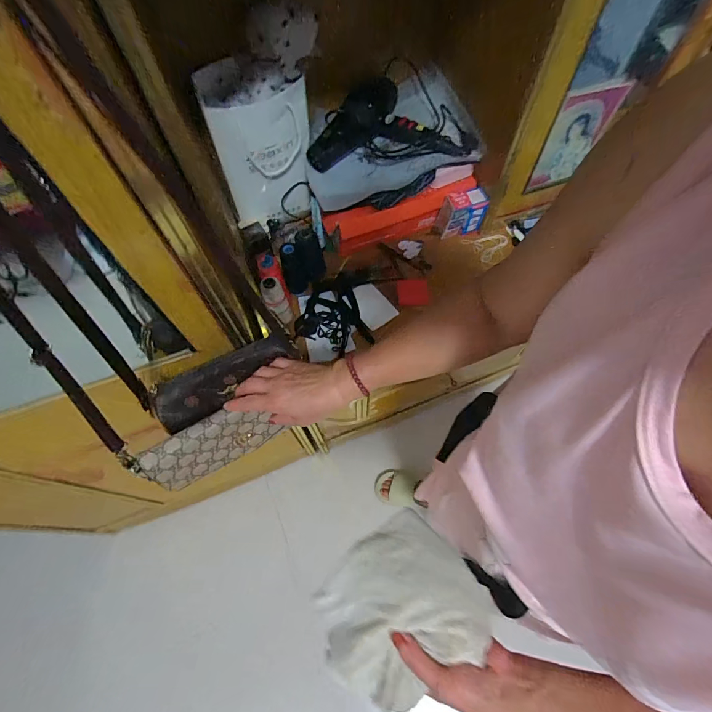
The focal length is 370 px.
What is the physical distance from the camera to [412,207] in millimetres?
770

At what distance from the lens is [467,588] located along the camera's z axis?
0.352 metres

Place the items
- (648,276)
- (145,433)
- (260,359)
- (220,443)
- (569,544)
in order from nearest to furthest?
1. (648,276)
2. (569,544)
3. (220,443)
4. (260,359)
5. (145,433)

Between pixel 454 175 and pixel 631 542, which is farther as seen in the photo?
pixel 454 175

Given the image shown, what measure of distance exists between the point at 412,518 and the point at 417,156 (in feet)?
2.158

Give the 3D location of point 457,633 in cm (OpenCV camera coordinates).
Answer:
(8.9, 24.5, 32.4)

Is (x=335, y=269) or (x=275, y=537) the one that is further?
(x=275, y=537)

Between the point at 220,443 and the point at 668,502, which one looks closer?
the point at 668,502

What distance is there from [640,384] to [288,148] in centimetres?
69.9

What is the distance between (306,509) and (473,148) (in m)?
1.109

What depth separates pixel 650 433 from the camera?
179mm

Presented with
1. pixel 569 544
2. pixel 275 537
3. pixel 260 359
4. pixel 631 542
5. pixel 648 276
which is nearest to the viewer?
pixel 648 276

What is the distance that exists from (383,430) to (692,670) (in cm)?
115.1

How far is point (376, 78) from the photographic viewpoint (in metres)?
0.754

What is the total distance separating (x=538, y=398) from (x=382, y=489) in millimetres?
1042

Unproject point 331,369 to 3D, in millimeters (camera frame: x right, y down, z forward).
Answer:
(-29, 16, 431)

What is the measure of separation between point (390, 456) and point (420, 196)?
0.875m

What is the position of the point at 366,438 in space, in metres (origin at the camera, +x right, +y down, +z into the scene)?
(0.036, 0.294, 1.315)

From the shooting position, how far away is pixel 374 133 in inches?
29.09

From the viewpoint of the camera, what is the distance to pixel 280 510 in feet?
3.897

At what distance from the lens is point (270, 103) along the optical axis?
0.601 meters

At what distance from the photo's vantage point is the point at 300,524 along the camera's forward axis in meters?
1.185

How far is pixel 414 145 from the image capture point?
2.366 feet
